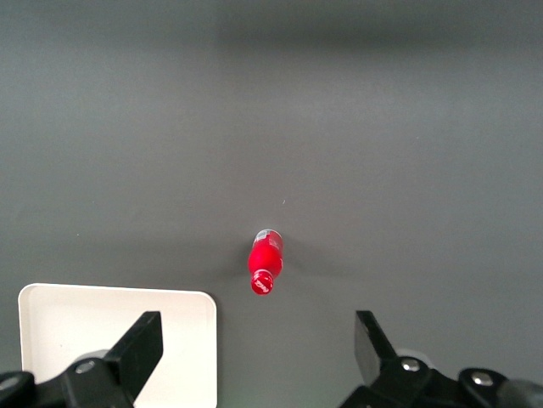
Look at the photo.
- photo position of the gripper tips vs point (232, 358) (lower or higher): higher
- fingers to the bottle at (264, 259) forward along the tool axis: 30.1cm
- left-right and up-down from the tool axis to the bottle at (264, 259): 0.8cm left / 6.3cm down
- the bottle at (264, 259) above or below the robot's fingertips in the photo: above
